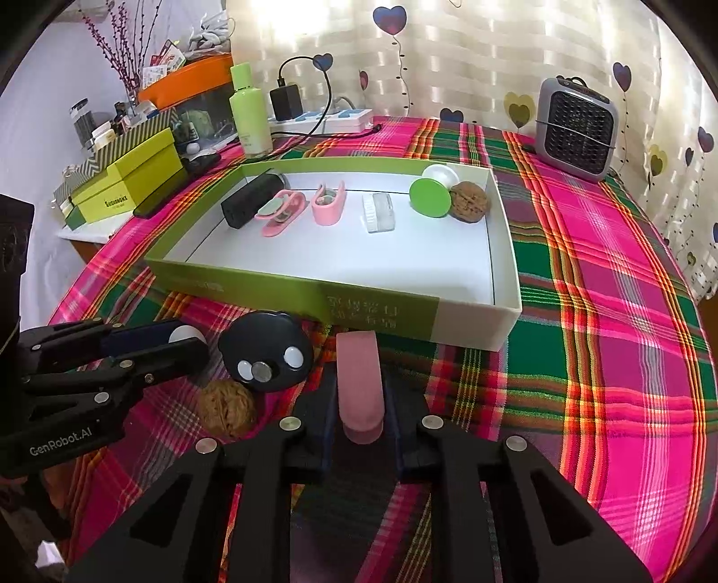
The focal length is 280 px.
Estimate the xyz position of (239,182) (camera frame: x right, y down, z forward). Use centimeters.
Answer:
(-12.0, -12.2, 24.7)

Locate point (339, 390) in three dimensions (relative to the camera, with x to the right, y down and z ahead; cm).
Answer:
(-0.7, 3.5, 10.4)

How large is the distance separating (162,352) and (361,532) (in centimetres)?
12.2

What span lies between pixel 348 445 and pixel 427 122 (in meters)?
0.492

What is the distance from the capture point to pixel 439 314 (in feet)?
0.386

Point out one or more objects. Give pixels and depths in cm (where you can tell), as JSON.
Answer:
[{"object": "black round disc", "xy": [267, 358], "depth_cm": 12.2}, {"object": "green bottle", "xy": [249, 116], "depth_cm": 30.4}, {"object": "pink oblong case", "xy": [360, 386], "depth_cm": 10.3}, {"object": "small grey heater", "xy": [576, 127]}, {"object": "power strip", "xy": [331, 119], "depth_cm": 36.8}]

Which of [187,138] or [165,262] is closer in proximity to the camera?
[165,262]

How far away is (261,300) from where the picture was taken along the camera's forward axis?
0.151 meters

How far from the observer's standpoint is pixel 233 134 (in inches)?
20.62

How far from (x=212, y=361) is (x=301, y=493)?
0.090 meters

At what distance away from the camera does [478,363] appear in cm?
12.6

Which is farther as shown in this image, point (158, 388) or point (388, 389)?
point (158, 388)

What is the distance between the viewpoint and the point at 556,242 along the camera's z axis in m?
0.174

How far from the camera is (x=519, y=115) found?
14.32 inches

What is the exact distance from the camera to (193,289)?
16.7cm

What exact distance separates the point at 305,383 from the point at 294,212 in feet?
0.480

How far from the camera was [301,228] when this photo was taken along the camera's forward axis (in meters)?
0.211

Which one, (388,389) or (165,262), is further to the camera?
(165,262)
